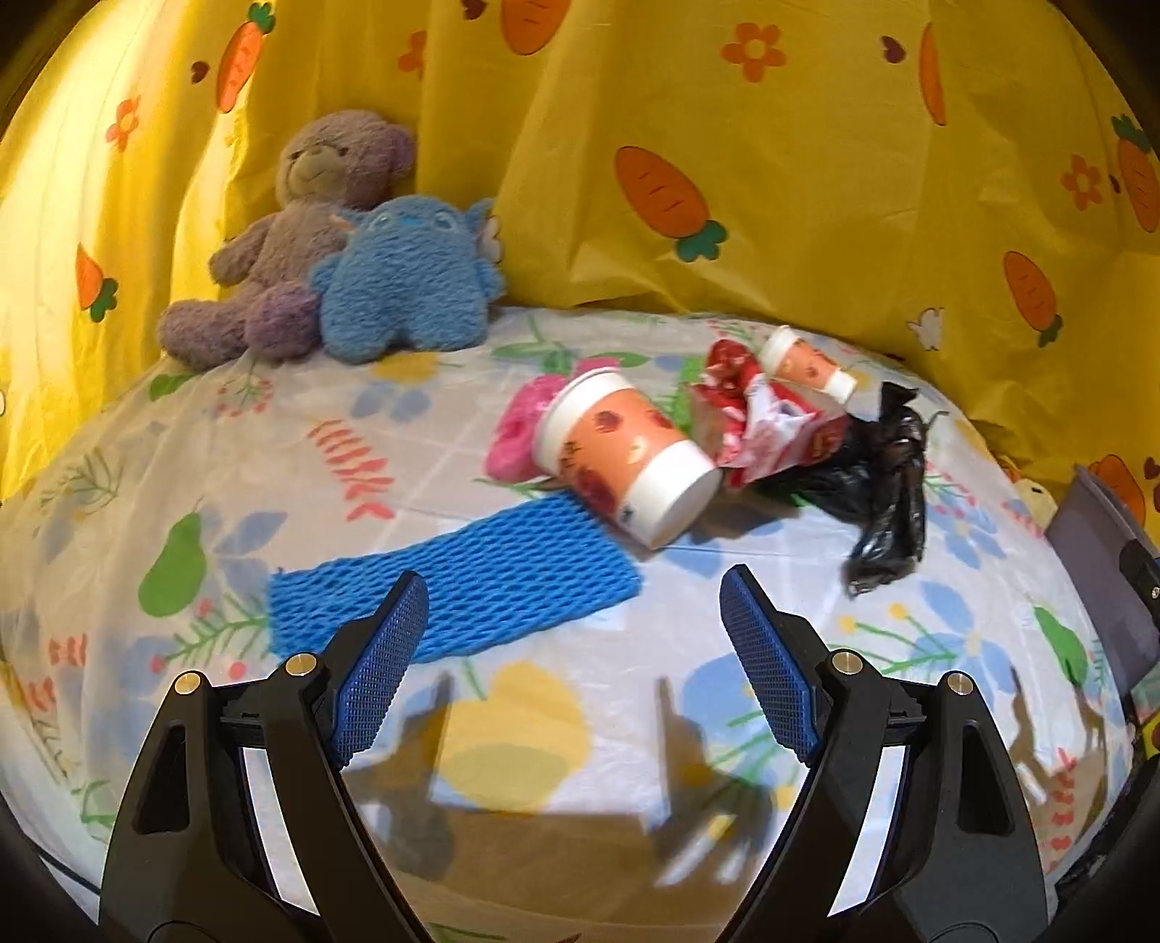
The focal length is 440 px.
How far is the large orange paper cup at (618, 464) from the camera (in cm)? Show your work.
Actual span ~ 5.9 cm
Edges: (585, 501), (664, 415)
Span in the image = sqrt((664 - 585)**2 + (501 - 415)**2) = 117 px
Depth = focal length * actual span / span in the image = 440 * 5.9 / 117 = 22.2 cm
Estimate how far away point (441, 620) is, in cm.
17.2
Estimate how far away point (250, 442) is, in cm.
26.7
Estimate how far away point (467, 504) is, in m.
0.245
